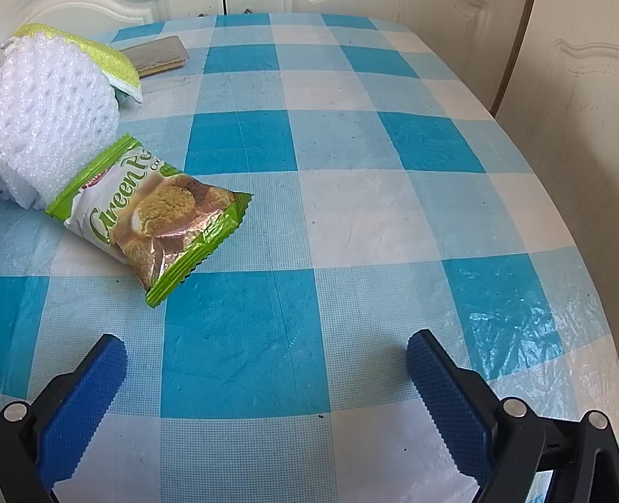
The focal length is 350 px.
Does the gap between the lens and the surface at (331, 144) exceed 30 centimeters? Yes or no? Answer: no
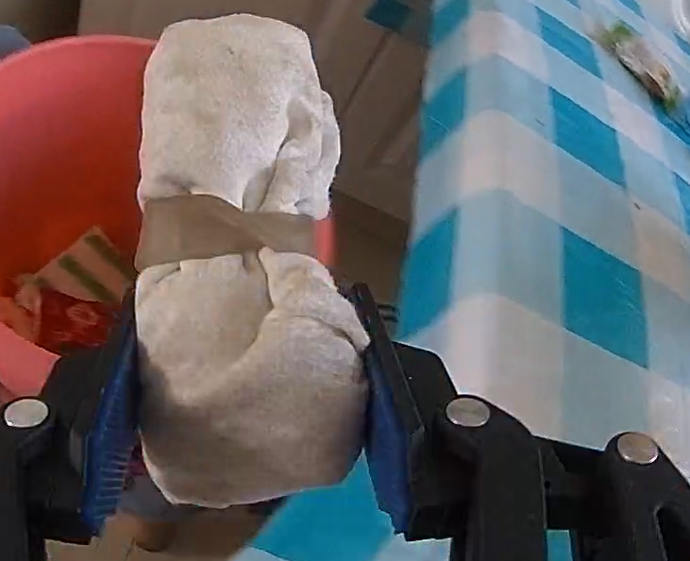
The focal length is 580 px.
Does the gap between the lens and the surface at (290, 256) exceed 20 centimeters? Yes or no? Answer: no
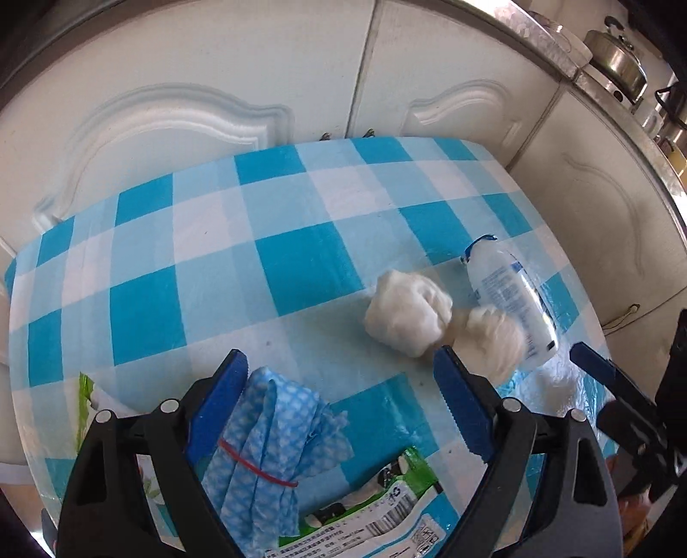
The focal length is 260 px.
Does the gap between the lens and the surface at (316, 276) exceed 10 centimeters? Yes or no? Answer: yes
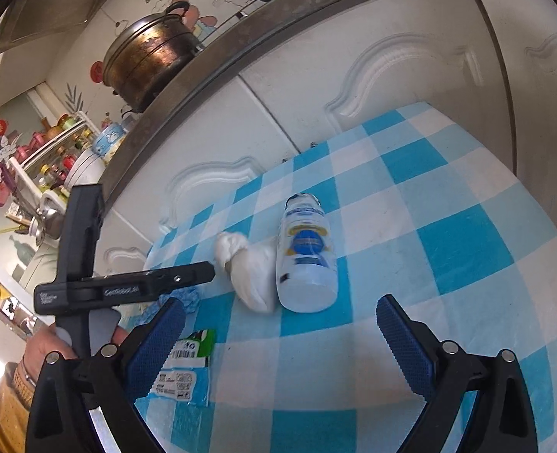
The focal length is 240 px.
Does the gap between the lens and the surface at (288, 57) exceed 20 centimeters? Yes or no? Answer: yes
